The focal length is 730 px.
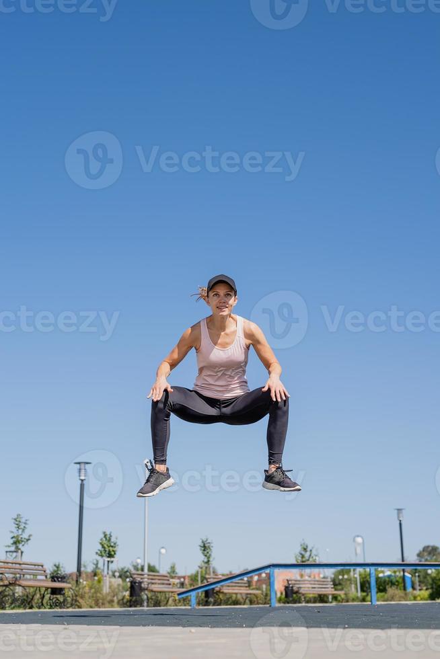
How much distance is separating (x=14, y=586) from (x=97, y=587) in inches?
128

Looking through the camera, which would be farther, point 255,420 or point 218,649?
point 255,420

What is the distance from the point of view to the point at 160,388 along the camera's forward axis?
694 cm

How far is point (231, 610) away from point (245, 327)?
587cm

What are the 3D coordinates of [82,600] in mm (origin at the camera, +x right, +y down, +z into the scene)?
(-3337, 6569, 17594)

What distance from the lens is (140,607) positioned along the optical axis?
18.2 meters

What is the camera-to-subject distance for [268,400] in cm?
695

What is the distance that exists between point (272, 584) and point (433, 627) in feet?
30.4

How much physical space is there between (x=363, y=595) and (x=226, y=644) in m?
23.8

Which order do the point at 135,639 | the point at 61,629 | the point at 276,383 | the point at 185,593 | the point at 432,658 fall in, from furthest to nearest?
1. the point at 185,593
2. the point at 276,383
3. the point at 61,629
4. the point at 135,639
5. the point at 432,658

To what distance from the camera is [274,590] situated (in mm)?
14055

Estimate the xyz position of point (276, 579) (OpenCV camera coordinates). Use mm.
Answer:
(3250, 14328, 41469)

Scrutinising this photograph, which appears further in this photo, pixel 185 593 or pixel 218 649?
pixel 185 593

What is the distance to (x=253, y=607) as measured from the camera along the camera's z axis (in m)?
13.2

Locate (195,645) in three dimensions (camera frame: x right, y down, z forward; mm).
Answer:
(-141, 1821, 4172)

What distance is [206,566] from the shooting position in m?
27.9

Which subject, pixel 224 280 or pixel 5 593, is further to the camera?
pixel 5 593

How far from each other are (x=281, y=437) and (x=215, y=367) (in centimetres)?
94

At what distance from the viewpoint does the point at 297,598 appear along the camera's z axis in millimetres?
21547

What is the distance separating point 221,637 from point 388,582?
31497 mm

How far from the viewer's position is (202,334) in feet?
23.8

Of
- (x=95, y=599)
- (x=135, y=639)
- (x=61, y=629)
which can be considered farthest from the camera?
(x=95, y=599)

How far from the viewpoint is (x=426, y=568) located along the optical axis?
38.3ft
